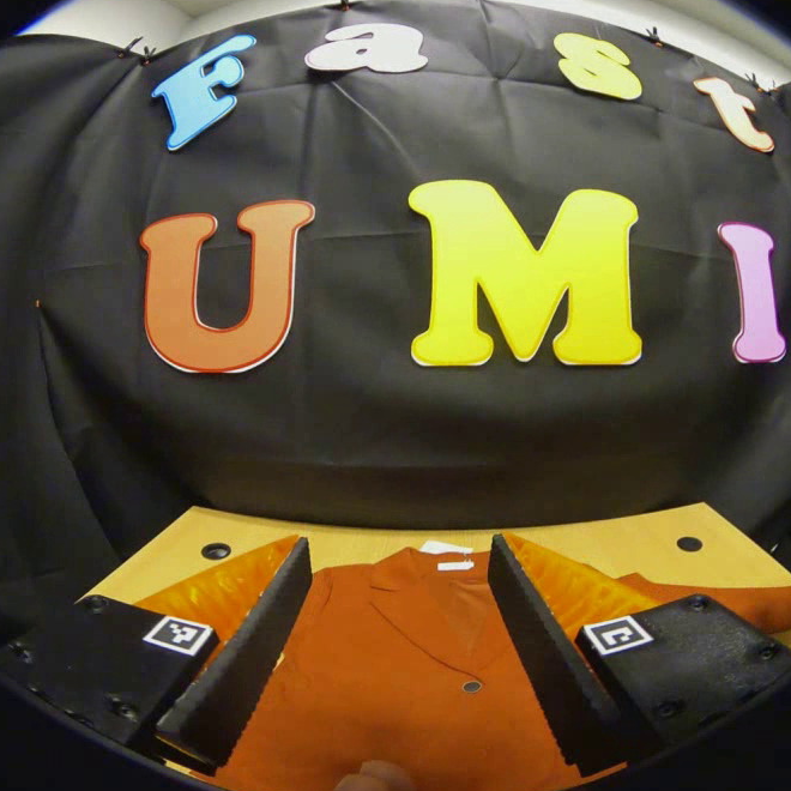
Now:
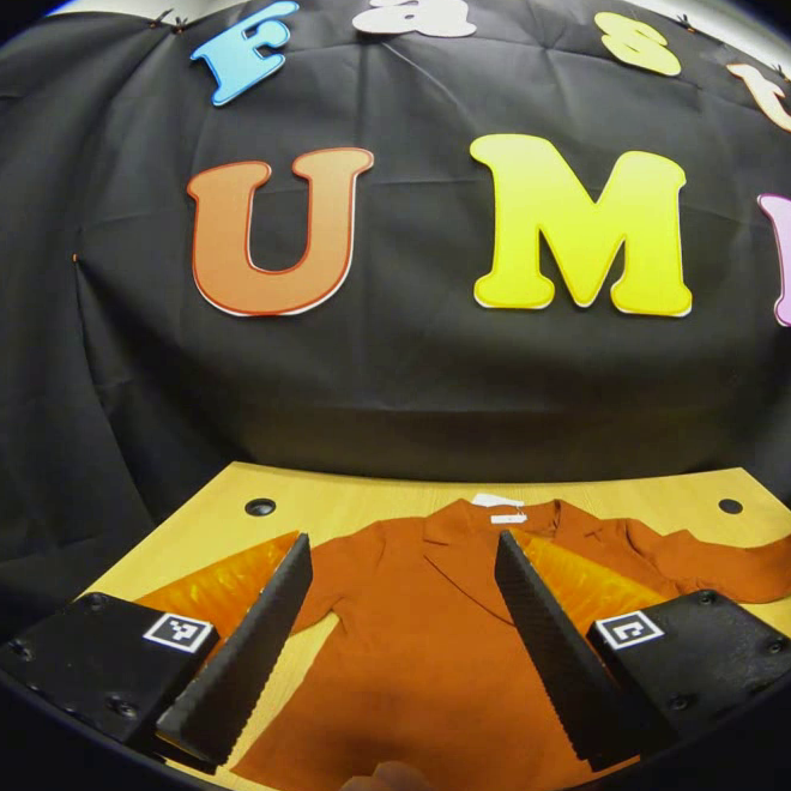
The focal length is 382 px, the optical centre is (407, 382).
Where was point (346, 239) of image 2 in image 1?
[287, 297]
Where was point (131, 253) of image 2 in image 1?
[91, 303]
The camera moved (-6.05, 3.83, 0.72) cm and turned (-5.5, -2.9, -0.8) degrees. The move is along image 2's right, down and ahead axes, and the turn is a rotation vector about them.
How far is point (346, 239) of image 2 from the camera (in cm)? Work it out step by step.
In image 1: (287, 297)
Lens distortion: too large to triangulate
Depth by eye ≈ 51.2 cm
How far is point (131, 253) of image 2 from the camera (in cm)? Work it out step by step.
In image 1: (91, 303)
Lens distortion: too large to triangulate
Depth by eye ≈ 51.5 cm
